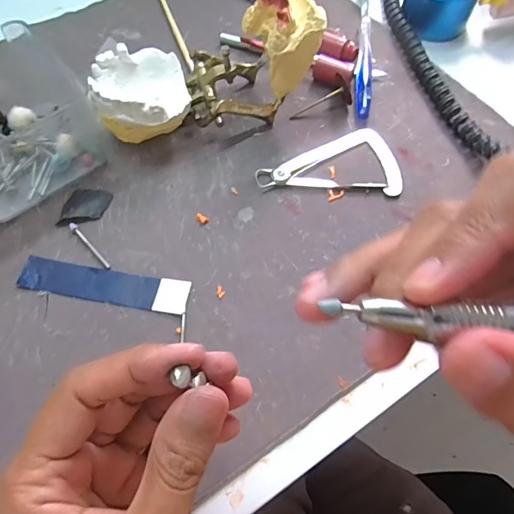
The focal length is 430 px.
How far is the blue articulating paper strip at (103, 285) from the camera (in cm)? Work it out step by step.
Opposite edges: (21, 272), (188, 299)
Physical span ~ 10.1 cm
Span in the image = sqrt((188 - 21)**2 + (299 - 272)**2) = 169 px
Depth = focal length * physical span / span in the image = 430 * 10.1 / 169 = 25.7 cm
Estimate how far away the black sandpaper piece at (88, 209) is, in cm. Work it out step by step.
Opposite edges: (56, 225), (112, 193)
Physical span ~ 4.2 cm
Span in the image = sqrt((112 - 56)**2 + (225 - 193)**2) = 64 px
Depth = focal length * physical span / span in the image = 430 * 4.2 / 64 = 28.2 cm
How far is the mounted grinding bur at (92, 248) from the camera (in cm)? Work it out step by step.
Opposite edges: (70, 223), (108, 269)
Physical span ~ 3.8 cm
Span in the image = sqrt((108 - 70)**2 + (269 - 223)**2) = 60 px
Depth = focal length * physical span / span in the image = 430 * 3.8 / 60 = 27.2 cm
